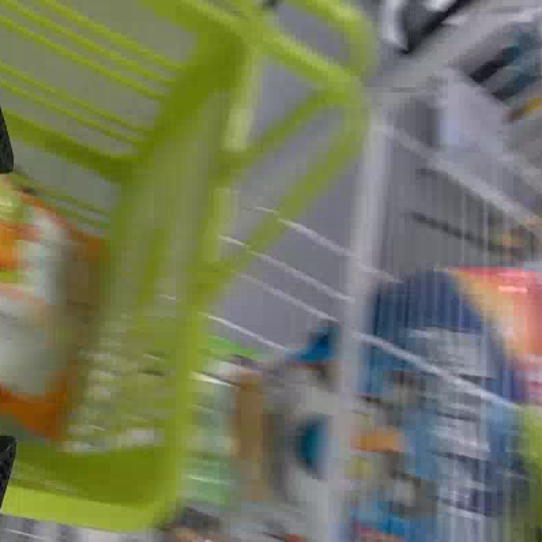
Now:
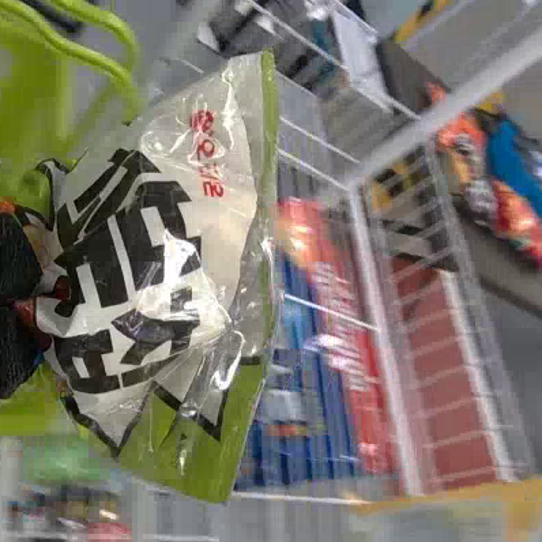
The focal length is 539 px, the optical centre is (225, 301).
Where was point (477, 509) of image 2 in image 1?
out of view
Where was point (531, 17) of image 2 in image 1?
out of view
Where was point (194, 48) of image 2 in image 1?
[377, 45]
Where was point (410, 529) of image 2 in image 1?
out of view
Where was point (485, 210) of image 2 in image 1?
out of view
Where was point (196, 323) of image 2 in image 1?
out of view
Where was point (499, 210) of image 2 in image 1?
out of view
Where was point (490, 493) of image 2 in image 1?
out of view
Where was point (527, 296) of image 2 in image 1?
out of view
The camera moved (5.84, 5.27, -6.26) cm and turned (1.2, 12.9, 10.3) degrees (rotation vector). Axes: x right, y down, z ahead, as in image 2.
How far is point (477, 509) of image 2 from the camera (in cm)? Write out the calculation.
Match in image 1: out of view, so can't triangulate
Depth ≈ 31.8 cm
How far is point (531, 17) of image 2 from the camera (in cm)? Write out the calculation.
Match in image 1: out of view, so can't triangulate
Depth ≈ 172.3 cm
